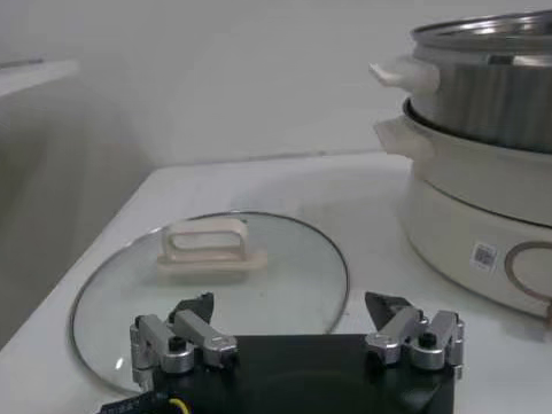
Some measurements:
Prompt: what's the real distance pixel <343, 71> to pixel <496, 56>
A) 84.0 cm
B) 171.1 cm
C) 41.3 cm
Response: C) 41.3 cm

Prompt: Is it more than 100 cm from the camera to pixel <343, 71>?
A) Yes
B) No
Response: B) No

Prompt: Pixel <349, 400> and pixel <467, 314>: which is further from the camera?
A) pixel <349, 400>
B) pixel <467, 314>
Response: B) pixel <467, 314>

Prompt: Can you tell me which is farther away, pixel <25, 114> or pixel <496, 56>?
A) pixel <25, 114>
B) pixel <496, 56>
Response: A) pixel <25, 114>

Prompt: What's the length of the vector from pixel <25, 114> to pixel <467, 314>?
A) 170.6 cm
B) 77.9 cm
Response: B) 77.9 cm

